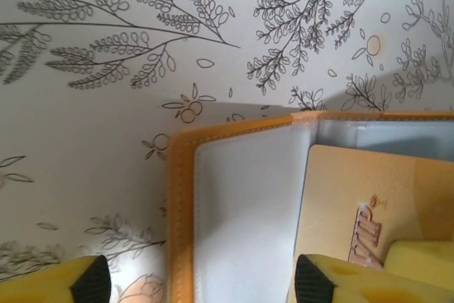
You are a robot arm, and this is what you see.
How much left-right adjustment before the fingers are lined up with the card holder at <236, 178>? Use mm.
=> My estimate is 11 mm to the right.
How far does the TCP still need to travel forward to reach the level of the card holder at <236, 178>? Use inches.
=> Approximately 0.8 in.
